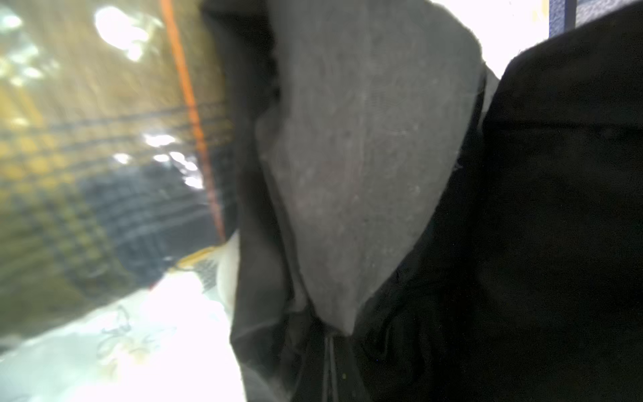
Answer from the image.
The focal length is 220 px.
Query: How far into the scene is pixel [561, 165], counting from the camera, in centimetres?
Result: Maybe 11.2 centimetres.
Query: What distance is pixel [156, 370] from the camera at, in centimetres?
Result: That's 9.0 centimetres.
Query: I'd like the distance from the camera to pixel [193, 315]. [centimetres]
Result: The camera is 9.5 centimetres from pixel [193, 315].
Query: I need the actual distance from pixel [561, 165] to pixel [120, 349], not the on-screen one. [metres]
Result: They're about 0.206 metres apart.
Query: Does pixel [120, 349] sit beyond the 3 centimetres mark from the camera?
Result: Yep
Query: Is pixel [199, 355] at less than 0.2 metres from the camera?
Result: Yep
